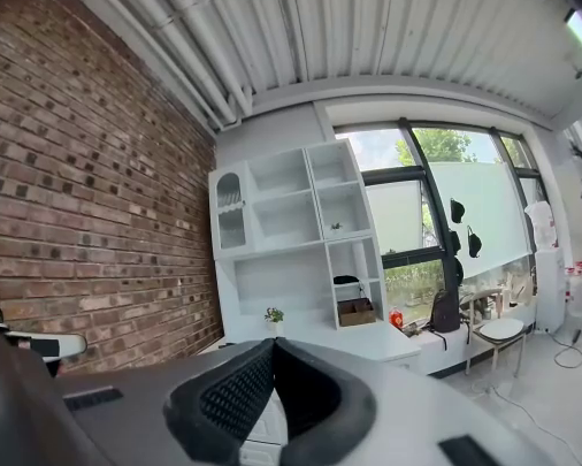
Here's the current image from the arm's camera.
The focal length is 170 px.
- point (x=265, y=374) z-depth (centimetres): 8.3
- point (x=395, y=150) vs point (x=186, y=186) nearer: point (x=186, y=186)
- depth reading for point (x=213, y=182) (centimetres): 112.6
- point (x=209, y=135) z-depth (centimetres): 147.7
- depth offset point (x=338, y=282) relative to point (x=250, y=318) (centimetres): -22.6
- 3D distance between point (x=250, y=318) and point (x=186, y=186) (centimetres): 103.1
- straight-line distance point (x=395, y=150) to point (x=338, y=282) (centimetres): 167.1
